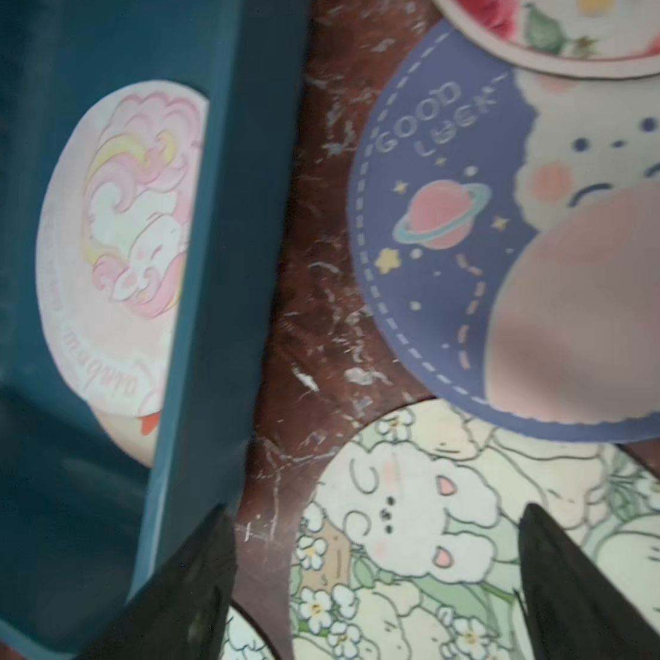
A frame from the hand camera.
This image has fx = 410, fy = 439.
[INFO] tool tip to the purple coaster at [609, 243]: 125 millimeters
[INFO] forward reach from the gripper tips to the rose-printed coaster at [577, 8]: 126 millimeters
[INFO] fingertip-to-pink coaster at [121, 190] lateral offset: 145 millimeters left
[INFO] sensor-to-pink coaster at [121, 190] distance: 231 millimeters
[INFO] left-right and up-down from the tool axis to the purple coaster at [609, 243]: 88 millimeters right, then 36 millimeters up
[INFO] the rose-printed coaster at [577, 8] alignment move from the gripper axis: 79 millimeters right, then 110 millimeters up
